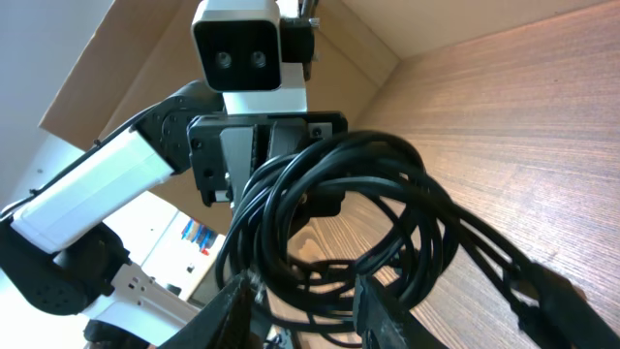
What's the depth of the point at (605,237) in this frame?
(1) 52.2 centimetres
(2) 29.8 centimetres
(3) 17.0 centimetres
(4) 9.7 centimetres
-> 2
How far away from the viewer does the point at (100,117) sit?
(1) 39.1 centimetres
(2) 87.7 centimetres
(3) 58.6 centimetres
-> 2
Is the point at (387,72) less than 200 centimetres out from the lens?
(1) Yes
(2) No
-> 1
Is the point at (420,317) at less than 20 centimetres from the camera?
(1) No
(2) Yes
-> 1
how far away is the point at (189,75) from the camera in this shot
(1) 89.9 centimetres
(2) 46.2 centimetres
-> 1
